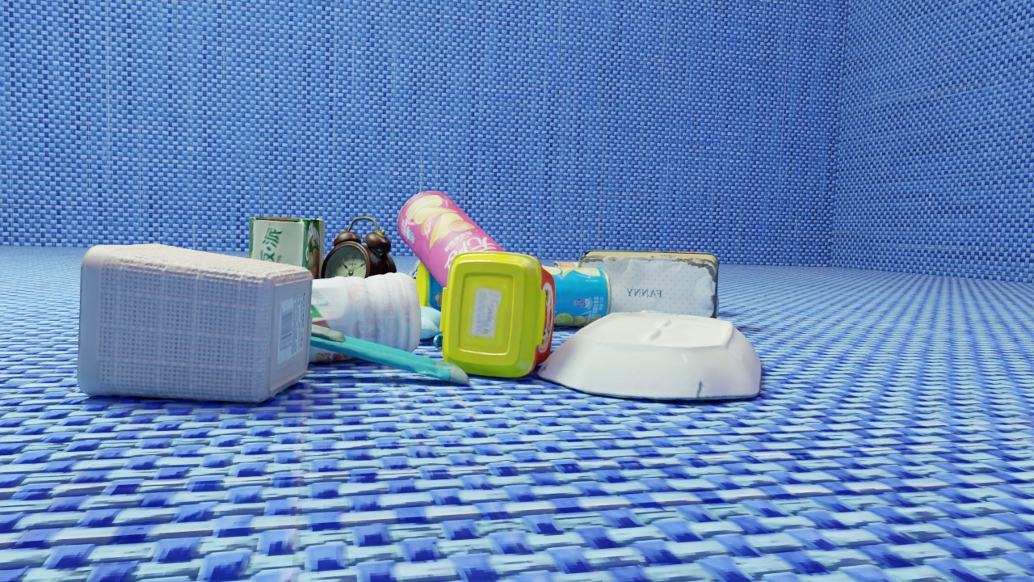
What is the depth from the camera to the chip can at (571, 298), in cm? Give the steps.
Opposite edges: (417, 290), (610, 295)
Real size across the view ≈ 21.5 cm
Apparent size = sqrt((610 - 417)^2 + (295 - 290)^2) = 193 px
Focal length ≈ 740 px
Depth = focal length * real size / apparent size = 740 * 21.5 / 193 = 82.4 cm
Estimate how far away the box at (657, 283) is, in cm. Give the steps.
Opposite edges: (579, 265), (718, 268)
Real size across the view ≈ 17.0 cm
Apparent size = sqrt((718 - 579)^2 + (268 - 265)^2) = 139 px
Depth = focal length * real size / apparent size = 740 * 17.0 / 139 = 90.5 cm
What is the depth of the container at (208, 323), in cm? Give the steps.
Opposite edges: (79, 314), (311, 325)
Real size across the view ≈ 14.6 cm
Apparent size = sqrt((311 - 79)^2 + (325 - 314)^2) = 232 px
Depth = focal length * real size / apparent size = 740 * 14.6 / 232 = 46.6 cm
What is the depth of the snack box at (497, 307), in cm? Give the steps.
Opposite edges: (497, 252), (497, 377)
Real size across the view ≈ 9.7 cm
Apparent size = 377 - 252 = 125 px
Depth = focal length * real size / apparent size = 740 * 9.7 / 125 = 57.4 cm
